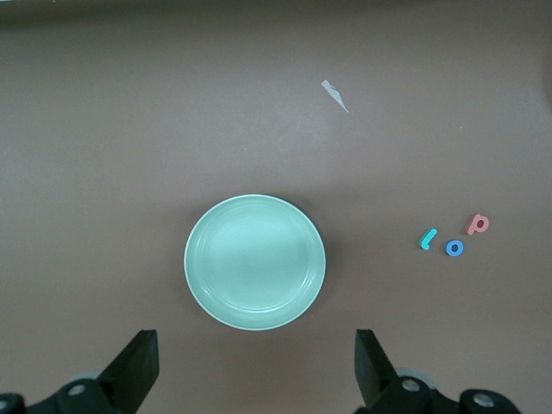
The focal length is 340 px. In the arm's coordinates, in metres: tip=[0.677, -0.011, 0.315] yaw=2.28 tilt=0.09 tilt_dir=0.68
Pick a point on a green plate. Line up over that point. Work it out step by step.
Green plate: pixel (255, 261)
Spot straight below the gripper: (271, 215)
Error right in the image ≈ -0.025 m
Error up in the image ≈ -0.069 m
Image right, in the arm's axes = (cos(yaw), sin(yaw)) = (cos(2.28), sin(2.28)) = (-0.651, 0.759)
Image up, in the arm's axes = (-sin(yaw), cos(yaw)) = (-0.759, -0.651)
Move = error right × image right + error up × image up = -0.025 × (-0.651, 0.759) + (-0.069) × (-0.759, -0.651) = (0.069, 0.026) m
New position = tip + move = (0.677, -0.011) + (0.069, 0.026) = (0.746, 0.015) m
Length of the move = √(0.069² + 0.026²) = 0.074 m
Lined up before the move (within 0.02 m)? 0.074 ≥ 0.02, so no
